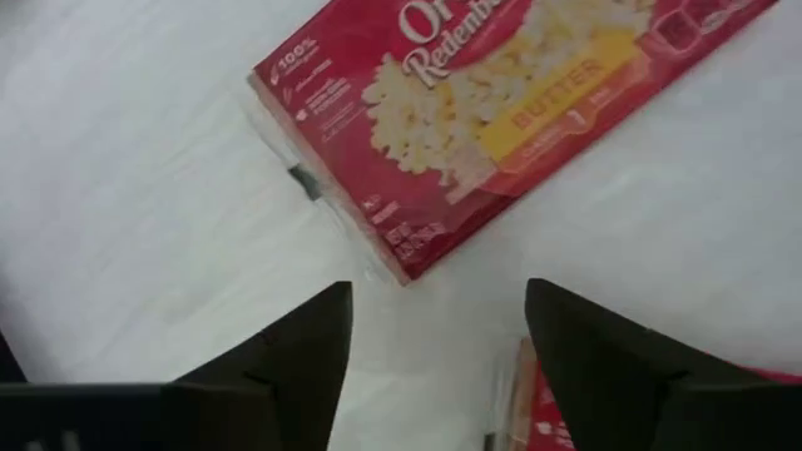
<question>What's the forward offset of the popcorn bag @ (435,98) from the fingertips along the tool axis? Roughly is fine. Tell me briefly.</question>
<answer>Around 6 centimeters to go.</answer>
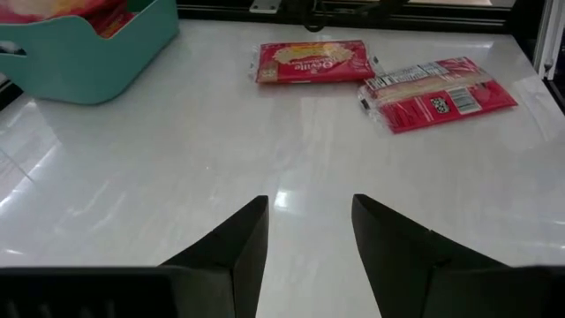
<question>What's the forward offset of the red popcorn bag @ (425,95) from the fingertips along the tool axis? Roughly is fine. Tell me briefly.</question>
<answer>Around 26 centimeters to go.</answer>
